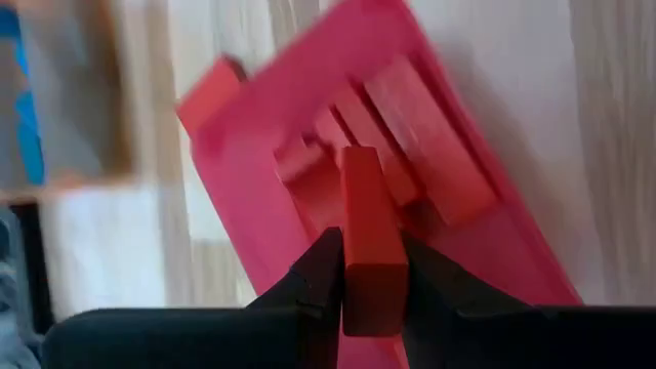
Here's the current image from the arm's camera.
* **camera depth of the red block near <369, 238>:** 3 in.
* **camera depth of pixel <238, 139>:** 9 in.
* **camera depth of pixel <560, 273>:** 6 in.
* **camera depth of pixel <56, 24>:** 10 in.
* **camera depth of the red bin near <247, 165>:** 9 in.
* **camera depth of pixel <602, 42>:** 6 in.
